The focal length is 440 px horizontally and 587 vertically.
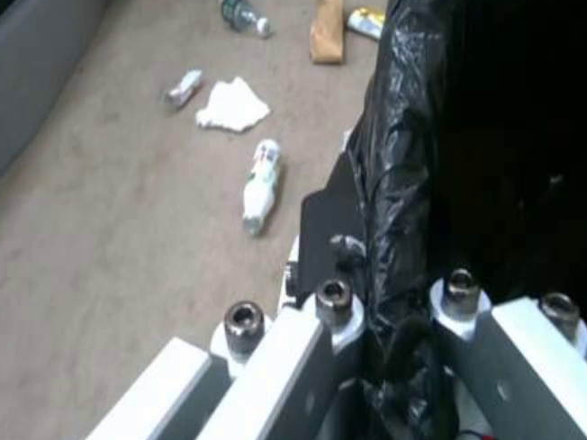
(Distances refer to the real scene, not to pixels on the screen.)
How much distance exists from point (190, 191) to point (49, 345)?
0.28 metres

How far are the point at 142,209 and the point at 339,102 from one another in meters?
0.40

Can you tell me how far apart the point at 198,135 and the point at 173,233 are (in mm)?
206

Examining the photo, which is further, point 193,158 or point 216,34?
point 216,34

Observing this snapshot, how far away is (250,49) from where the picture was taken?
1.05 meters

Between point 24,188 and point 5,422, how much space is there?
0.42 metres

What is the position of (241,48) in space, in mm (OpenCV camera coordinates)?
(-126, -315, 1064)

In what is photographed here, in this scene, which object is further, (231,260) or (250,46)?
(250,46)

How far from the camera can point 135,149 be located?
89.0 cm

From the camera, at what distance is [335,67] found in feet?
3.07

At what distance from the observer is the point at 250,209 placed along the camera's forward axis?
0.67m

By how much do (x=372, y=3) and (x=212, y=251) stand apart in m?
0.67

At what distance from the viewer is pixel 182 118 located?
92.5 cm

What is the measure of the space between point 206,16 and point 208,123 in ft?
1.40

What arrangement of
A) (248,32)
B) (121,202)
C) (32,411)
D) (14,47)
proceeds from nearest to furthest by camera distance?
(32,411) → (121,202) → (14,47) → (248,32)

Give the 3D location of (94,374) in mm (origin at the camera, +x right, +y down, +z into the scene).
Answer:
(-266, 155, 604)

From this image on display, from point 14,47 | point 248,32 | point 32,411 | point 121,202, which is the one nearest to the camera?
point 32,411

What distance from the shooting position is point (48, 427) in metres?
0.57

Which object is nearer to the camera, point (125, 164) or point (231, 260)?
point (231, 260)

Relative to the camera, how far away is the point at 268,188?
68.9 centimetres

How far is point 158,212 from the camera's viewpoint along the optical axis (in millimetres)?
767

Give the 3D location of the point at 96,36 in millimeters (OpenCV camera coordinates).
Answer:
(-560, -393, 1246)

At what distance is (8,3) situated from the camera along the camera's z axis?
0.92m
